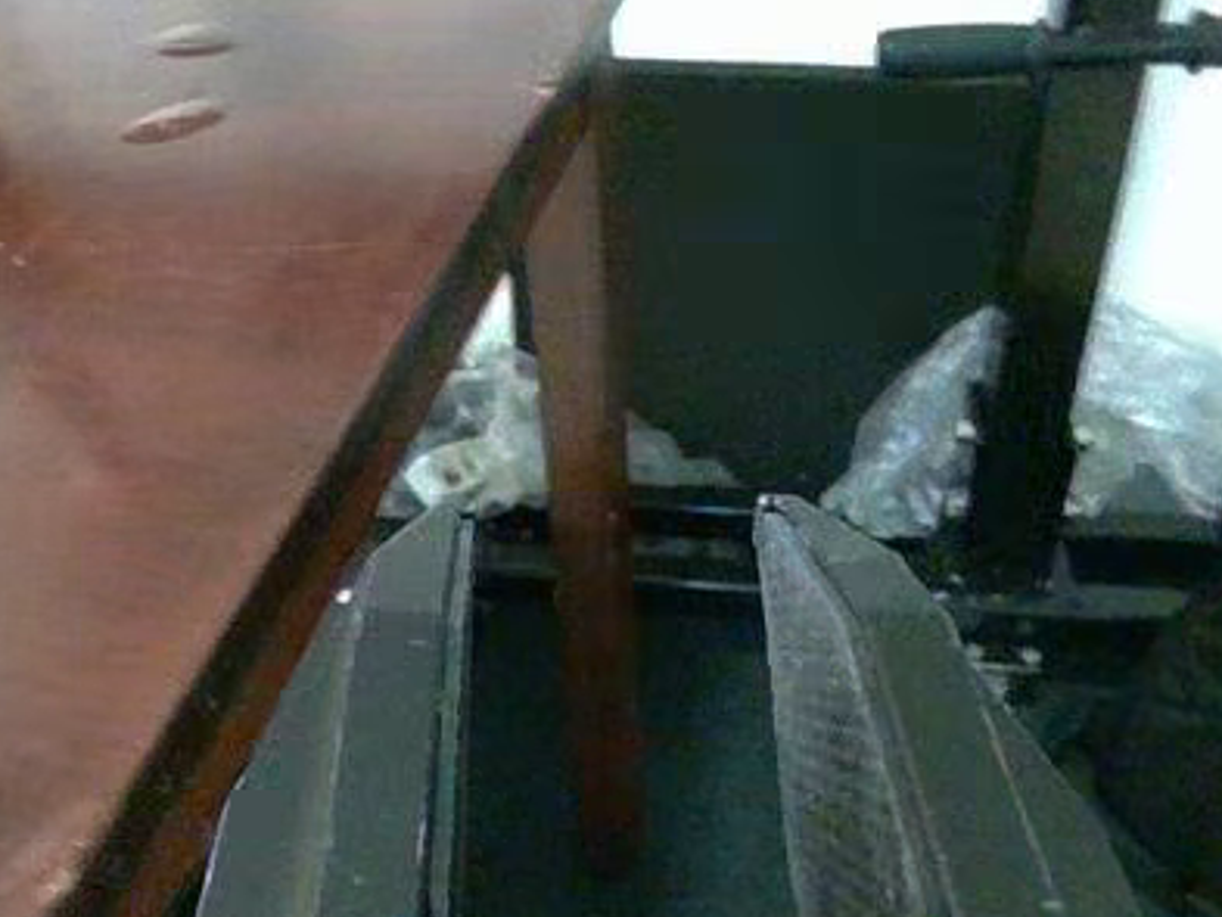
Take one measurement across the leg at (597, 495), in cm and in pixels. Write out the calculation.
True size ≈ 4.3 cm
Endpoints: (550, 500), (625, 493)
Apparent size = sqrt((625 - 550)^2 + (500 - 493)^2) = 75 px
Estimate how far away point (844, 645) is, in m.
0.084
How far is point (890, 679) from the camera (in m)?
0.080
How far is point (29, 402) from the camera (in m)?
0.348
